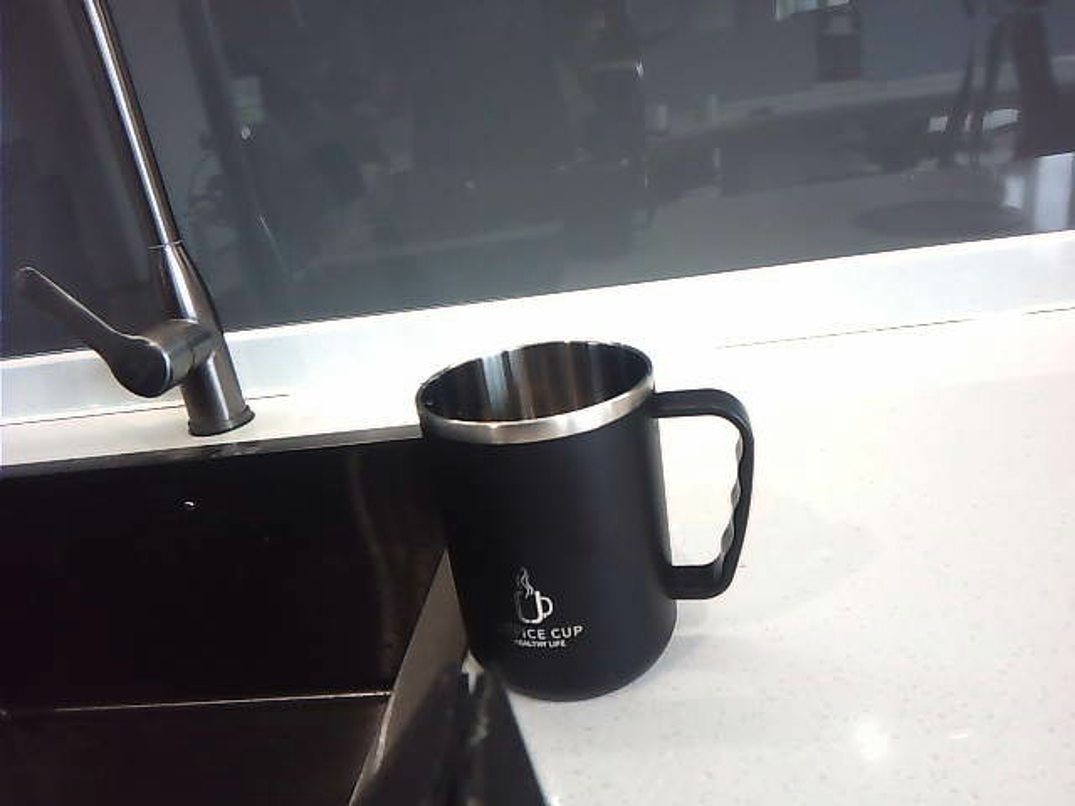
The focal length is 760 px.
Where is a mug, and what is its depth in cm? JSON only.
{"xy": [540, 432], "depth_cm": 23.5}
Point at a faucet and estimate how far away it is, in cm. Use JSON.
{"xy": [180, 351], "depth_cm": 53.4}
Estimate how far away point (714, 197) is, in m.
0.583
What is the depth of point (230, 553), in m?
0.543
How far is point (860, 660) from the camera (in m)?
0.271
